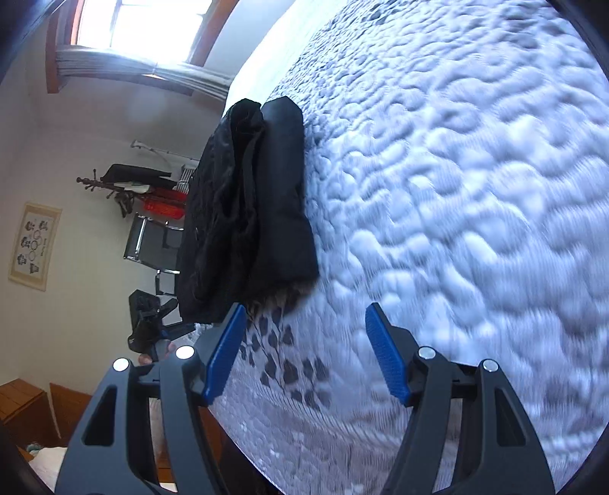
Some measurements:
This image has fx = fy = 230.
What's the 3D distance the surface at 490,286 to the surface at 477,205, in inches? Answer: Approx. 1.6 inches
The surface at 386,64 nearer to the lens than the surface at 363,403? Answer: No
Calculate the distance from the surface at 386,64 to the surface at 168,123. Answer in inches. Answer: Approx. 104.5 inches
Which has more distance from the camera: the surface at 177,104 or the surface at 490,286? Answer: The surface at 177,104
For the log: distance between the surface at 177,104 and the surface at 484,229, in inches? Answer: Approx. 103.8 inches
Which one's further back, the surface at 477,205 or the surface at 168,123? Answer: The surface at 168,123
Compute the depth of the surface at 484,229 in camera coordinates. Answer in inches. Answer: Approx. 3.5 inches
